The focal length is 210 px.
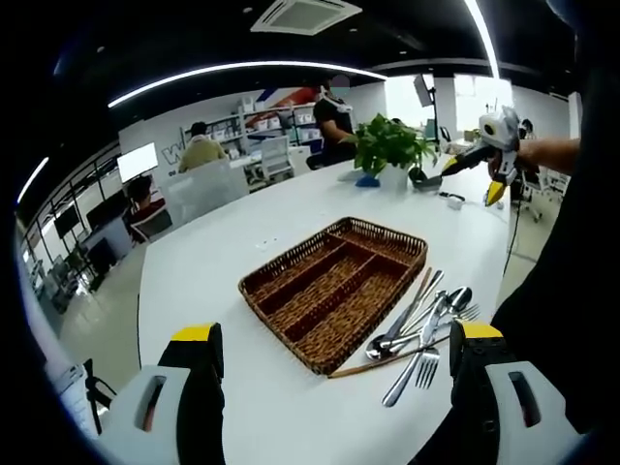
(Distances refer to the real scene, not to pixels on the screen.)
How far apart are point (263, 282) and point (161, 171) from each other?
5248 millimetres

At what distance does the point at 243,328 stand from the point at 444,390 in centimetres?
39.0

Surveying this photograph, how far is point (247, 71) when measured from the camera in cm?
306.6

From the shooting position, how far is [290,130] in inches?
178.79

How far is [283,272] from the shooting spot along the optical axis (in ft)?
1.585

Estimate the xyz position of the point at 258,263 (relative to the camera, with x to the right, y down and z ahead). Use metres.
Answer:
(-0.210, 0.076, 0.572)

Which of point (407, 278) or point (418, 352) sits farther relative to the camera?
point (407, 278)

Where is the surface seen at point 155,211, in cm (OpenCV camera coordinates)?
(-91.7, -13.9, 78.0)

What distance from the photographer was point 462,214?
734 millimetres

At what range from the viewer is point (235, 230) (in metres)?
0.802

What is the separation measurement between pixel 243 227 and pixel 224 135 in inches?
182.95

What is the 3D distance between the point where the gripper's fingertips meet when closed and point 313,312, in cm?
25.1

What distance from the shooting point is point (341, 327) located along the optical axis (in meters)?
0.352

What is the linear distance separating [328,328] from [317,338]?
29 mm

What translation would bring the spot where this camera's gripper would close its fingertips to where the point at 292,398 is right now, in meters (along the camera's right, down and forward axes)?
(-0.056, 0.197, 0.116)

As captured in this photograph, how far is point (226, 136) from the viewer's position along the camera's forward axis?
4.114m

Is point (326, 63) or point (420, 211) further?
point (326, 63)

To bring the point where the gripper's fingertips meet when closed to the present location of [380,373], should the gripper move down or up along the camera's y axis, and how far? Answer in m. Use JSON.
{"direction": "down", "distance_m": 0.165}

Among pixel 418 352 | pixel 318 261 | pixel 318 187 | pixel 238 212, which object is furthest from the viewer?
pixel 318 187

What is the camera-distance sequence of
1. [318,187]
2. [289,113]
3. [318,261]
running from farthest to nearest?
[289,113], [318,187], [318,261]

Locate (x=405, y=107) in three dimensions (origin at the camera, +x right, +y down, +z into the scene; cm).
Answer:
(192.6, -333.7, 419.3)

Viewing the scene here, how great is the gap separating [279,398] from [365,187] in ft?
3.564

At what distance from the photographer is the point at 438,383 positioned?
0.229m

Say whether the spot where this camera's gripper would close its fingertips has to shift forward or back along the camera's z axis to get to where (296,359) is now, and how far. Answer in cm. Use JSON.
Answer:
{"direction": "forward", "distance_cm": 18.1}

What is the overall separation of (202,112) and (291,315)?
5.451 m

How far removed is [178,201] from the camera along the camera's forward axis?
34.36 inches

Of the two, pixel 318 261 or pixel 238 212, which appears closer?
pixel 318 261
